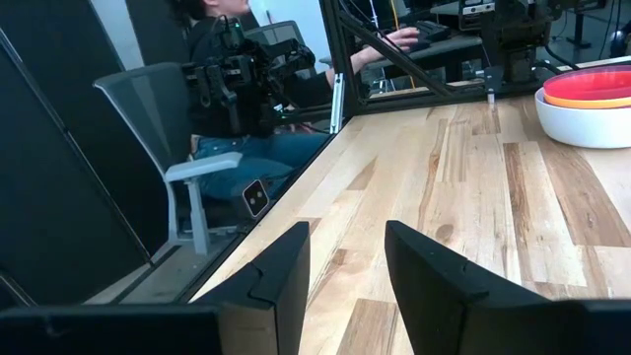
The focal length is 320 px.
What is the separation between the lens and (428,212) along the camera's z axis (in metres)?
0.381

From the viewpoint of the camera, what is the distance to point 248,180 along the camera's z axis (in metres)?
0.462

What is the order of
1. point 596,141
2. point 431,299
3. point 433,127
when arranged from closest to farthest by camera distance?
point 431,299 < point 596,141 < point 433,127

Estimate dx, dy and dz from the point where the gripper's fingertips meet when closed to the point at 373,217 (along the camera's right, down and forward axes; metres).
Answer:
(0.052, 0.028, 0.291)

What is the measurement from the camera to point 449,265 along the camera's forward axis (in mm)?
72

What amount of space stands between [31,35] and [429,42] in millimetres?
1706

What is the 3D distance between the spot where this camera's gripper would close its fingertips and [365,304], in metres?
0.203

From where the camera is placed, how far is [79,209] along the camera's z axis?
149.3 cm

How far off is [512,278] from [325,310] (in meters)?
0.164

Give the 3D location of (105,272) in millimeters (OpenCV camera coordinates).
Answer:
(-1082, 459, 1564)

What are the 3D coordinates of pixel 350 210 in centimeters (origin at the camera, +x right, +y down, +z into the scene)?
(3.7, 4.1, 42.7)

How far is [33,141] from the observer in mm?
1373

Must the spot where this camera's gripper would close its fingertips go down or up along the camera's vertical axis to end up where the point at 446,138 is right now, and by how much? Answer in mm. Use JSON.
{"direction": "up", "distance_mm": 90}

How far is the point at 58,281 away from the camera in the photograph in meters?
1.403

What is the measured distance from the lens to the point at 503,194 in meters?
0.373

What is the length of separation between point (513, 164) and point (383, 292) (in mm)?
272

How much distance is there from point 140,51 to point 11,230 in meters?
1.441

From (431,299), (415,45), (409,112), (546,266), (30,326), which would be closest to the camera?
(30,326)

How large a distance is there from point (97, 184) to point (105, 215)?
0.520 feet

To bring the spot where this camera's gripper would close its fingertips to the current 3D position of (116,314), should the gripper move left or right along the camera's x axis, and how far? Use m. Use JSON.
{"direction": "left", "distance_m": 0.033}

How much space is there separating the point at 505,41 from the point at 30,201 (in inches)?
70.59

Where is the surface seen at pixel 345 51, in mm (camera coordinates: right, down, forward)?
(52, -296, 735)

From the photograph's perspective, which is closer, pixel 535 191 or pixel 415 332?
pixel 415 332

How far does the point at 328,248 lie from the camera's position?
368 millimetres

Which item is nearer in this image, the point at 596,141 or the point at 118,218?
the point at 596,141

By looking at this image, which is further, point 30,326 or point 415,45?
point 415,45

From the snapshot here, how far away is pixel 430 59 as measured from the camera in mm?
1002
